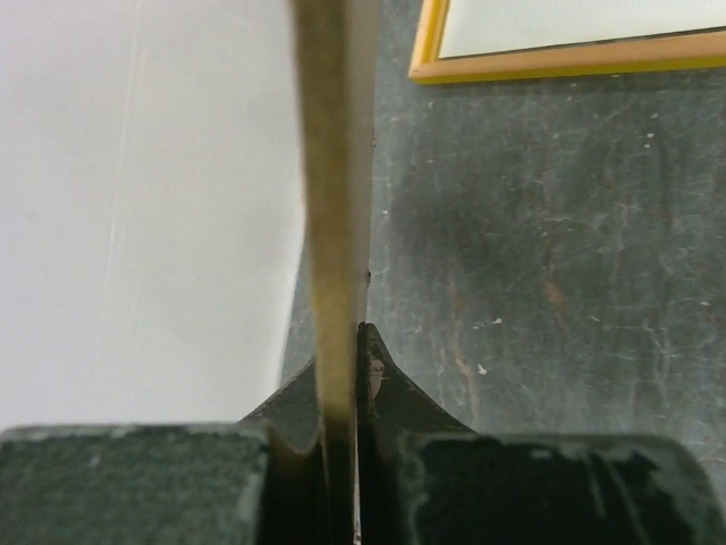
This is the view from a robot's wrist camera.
Subtracting the depth of the point at (669, 186) from that of the point at (191, 206) gives twenty-six centimetres.
The distance from the point at (312, 429) to the point at (703, 370) is thirty-three centimetres.
The picture puts the point at (312, 429) at a depth of seven centimetres.
